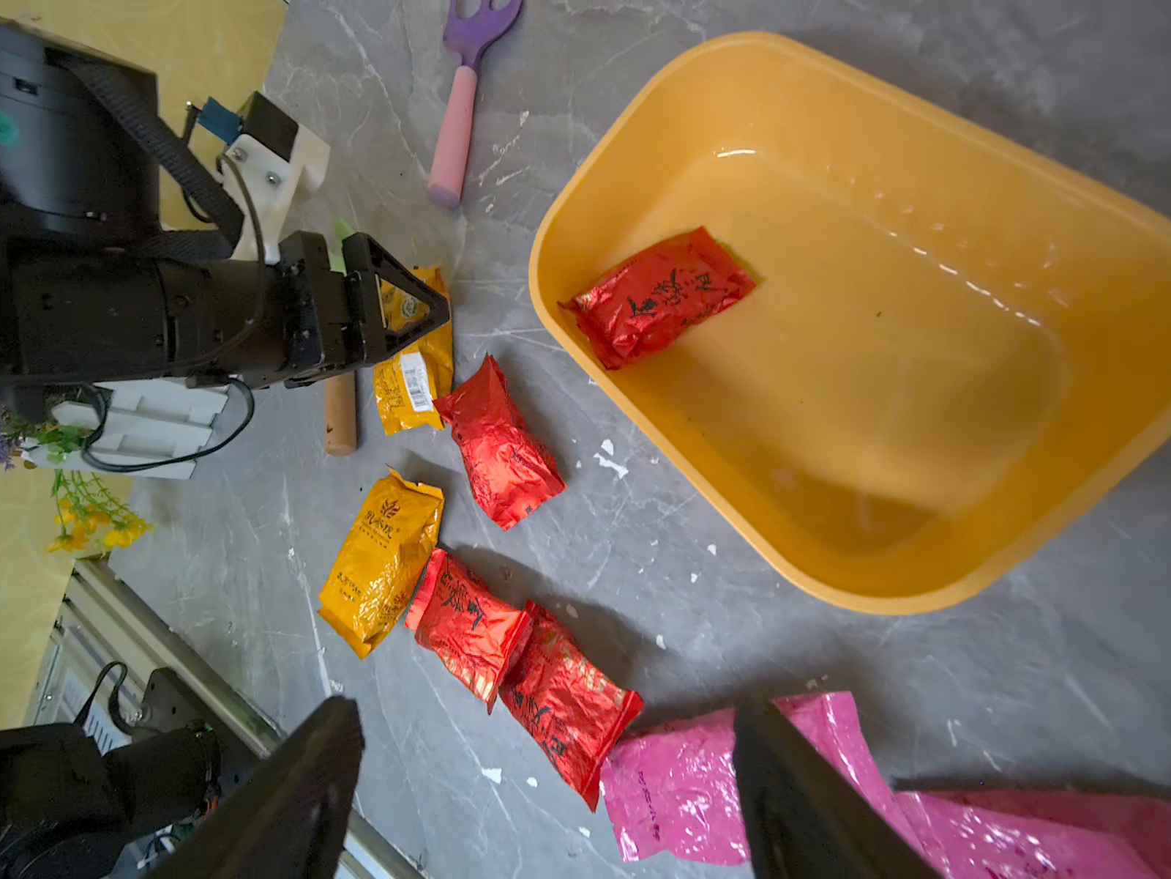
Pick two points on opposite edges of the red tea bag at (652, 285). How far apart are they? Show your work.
Physical size ≈ 4.7 cm
Endpoints: (633, 255), (682, 332)
Size in pixels = √((682 − 633)² + (332 − 255)²) = 91 px
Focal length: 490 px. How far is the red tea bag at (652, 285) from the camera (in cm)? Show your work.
Distance from the camera = focal length × physical size ÷ size in pixels = 490 × 4.7 ÷ 91 = 25.3 cm
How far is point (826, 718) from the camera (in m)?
0.204
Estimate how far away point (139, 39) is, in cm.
49.6
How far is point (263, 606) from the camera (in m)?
0.421
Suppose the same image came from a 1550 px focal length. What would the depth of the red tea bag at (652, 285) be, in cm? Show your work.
Distance from the camera = focal length × physical size ÷ size in pixels = 1550 × 4.7 ÷ 91 = 80.1 cm
